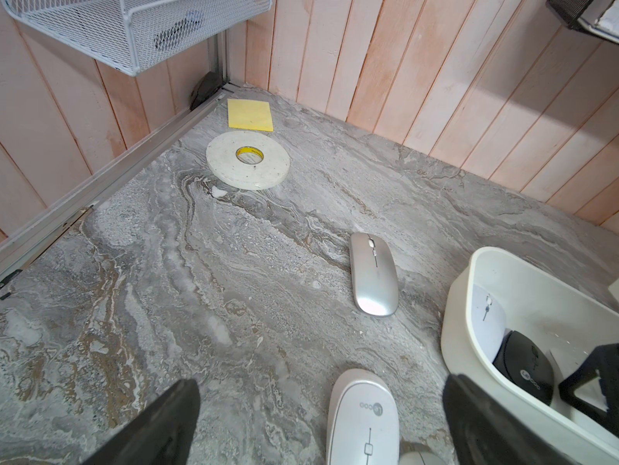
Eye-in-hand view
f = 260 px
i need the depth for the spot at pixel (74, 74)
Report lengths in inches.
The estimated depth of the spot at pixel (74, 74) from the camera is 12.9 in.
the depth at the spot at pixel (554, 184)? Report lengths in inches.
In this image, the depth of the spot at pixel (554, 184) is roughly 20.6 in.
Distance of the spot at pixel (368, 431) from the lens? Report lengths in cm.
In this image, the depth of the spot at pixel (368, 431) is roughly 19.9 cm.
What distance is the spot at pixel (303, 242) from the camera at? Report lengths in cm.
The spot at pixel (303, 242) is at a depth of 33.5 cm.
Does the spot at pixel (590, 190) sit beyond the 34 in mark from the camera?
nope
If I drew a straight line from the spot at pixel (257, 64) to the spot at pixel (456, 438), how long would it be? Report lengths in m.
From the spot at pixel (257, 64) to the spot at pixel (456, 438) it is 0.640 m.
